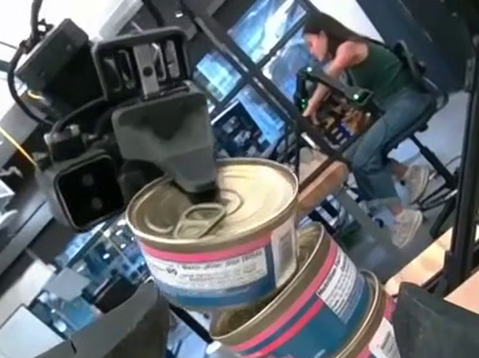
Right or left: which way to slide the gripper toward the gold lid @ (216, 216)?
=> left
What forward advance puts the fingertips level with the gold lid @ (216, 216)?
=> roughly 8.8 centimeters
